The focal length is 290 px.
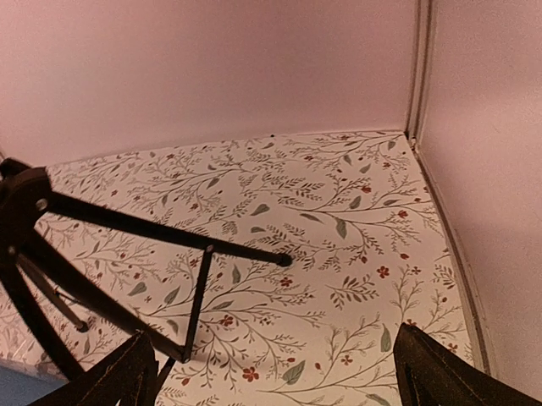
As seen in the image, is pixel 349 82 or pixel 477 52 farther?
pixel 349 82

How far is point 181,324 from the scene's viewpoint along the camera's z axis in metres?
0.339

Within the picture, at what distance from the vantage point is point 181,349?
0.930 ft

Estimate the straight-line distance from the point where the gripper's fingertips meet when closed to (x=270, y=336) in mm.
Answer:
247

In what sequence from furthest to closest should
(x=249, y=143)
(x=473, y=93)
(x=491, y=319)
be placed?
(x=249, y=143) > (x=473, y=93) > (x=491, y=319)

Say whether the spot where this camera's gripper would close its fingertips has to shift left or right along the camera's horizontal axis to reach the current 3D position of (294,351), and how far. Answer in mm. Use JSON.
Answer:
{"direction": "right", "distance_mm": 24}

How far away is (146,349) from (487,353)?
0.366 m

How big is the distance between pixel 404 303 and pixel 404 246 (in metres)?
0.085

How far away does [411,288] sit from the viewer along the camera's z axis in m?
0.326

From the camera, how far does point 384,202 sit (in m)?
0.427

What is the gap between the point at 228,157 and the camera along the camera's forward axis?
22.15 inches

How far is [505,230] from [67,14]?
82.5 cm

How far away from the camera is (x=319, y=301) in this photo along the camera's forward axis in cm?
33.8

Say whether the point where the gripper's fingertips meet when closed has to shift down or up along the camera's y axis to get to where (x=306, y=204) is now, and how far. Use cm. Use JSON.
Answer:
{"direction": "up", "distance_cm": 4.8}

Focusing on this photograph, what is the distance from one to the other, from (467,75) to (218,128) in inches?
19.14

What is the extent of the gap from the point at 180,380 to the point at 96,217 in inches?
9.54

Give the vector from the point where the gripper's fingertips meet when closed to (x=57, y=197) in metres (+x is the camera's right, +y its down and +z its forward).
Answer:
(-0.127, -0.055, 0.043)

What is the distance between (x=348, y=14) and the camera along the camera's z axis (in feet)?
1.351

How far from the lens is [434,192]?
0.473m

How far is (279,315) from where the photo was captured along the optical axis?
334 millimetres

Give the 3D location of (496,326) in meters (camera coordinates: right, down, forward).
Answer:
(0.282, 0.158, 0.263)

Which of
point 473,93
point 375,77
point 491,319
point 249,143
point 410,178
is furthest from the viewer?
point 249,143

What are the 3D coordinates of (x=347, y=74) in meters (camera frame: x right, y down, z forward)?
(0.142, -0.238, 0.496)

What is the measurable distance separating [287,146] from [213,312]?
13.49 inches

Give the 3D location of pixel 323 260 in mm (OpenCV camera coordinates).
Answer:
(68, 79, 376)

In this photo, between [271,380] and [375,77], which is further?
[375,77]

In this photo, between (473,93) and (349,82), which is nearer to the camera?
(473,93)
